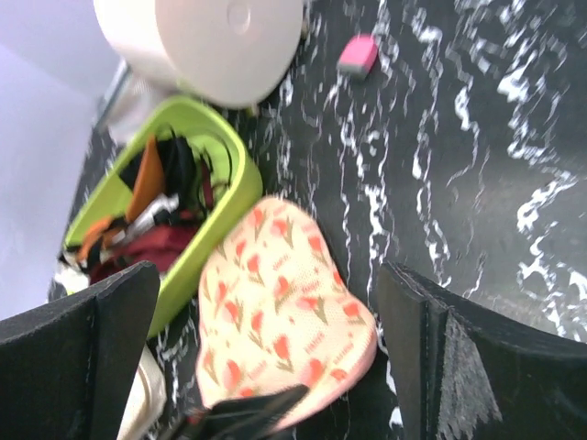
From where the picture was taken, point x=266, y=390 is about 0.369 m away.
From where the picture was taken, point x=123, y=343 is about 0.112 m away.
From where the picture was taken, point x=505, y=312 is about 0.357 m away.
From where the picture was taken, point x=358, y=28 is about 0.579 m away.
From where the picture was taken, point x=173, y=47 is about 0.474 m away.
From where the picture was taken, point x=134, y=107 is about 0.645 m away.
